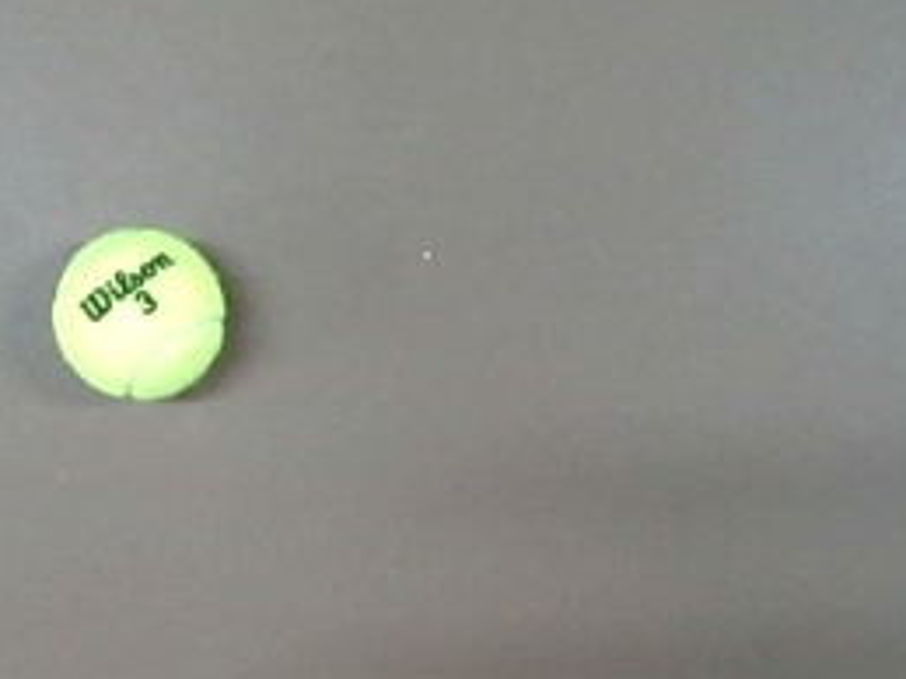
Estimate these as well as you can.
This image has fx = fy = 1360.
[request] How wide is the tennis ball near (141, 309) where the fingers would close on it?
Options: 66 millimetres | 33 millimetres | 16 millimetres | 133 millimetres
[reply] 66 millimetres
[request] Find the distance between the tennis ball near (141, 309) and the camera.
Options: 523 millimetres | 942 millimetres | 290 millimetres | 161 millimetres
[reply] 523 millimetres
